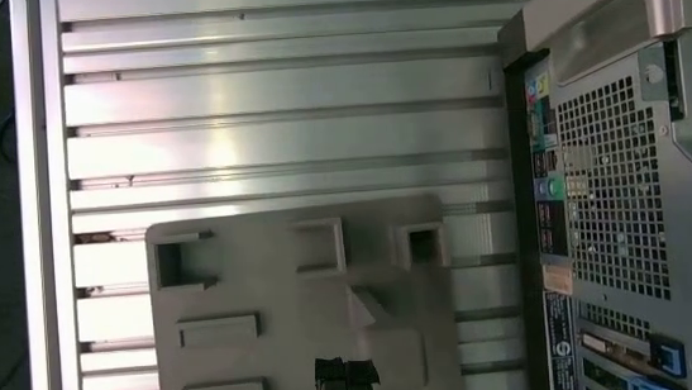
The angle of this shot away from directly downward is 5 degrees.
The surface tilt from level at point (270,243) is 2 degrees.
